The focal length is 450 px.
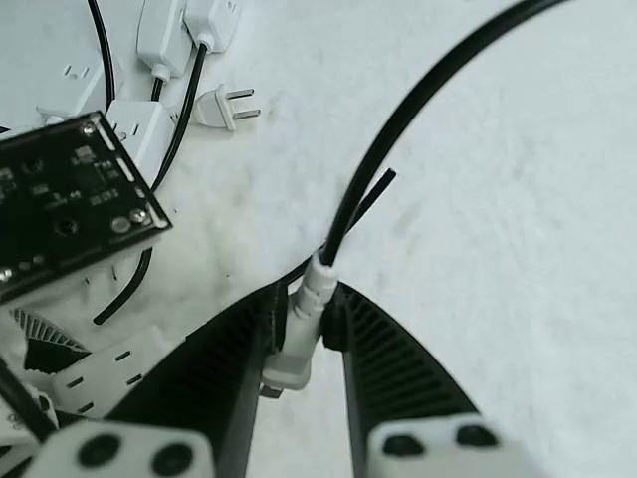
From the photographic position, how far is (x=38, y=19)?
30.4 cm

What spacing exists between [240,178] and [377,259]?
0.285 ft

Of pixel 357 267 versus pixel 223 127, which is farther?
pixel 223 127

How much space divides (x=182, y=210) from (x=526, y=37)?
218mm

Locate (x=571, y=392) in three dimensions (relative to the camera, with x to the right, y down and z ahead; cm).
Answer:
(11.0, 6.8, 19.4)

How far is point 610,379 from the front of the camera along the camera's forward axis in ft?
0.64

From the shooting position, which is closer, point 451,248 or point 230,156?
point 451,248

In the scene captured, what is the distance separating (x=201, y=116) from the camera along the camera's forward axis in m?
0.25

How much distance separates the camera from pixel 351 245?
227 mm

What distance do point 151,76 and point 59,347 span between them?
17.2cm

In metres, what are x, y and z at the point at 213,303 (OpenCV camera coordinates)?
(-0.049, 0.034, 0.223)

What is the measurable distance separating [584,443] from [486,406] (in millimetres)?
41

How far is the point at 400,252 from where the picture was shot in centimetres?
22.4

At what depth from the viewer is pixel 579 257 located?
0.21 metres

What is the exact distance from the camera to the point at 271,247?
0.757ft

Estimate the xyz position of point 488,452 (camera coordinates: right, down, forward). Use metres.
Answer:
(0.029, 0.036, 0.074)

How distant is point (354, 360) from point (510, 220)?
0.15 m

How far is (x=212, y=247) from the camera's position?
23.4cm

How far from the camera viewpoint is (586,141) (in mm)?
235

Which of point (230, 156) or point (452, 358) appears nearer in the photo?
point (452, 358)

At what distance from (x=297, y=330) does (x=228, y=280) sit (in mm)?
98

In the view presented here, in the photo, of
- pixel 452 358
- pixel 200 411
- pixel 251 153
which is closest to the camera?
pixel 200 411

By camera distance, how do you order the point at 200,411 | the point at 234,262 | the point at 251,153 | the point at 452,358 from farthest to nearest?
the point at 251,153 → the point at 234,262 → the point at 452,358 → the point at 200,411
